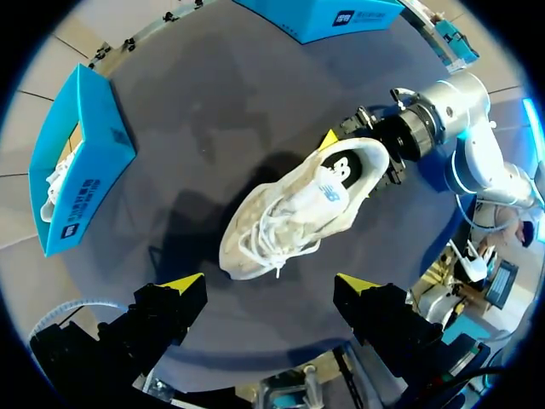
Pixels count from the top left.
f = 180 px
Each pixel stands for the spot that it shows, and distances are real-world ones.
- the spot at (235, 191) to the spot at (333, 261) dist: 21.8 cm
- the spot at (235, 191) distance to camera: 29.1 cm
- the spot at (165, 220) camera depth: 29.0 cm
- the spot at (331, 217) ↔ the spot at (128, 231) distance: 38.2 cm
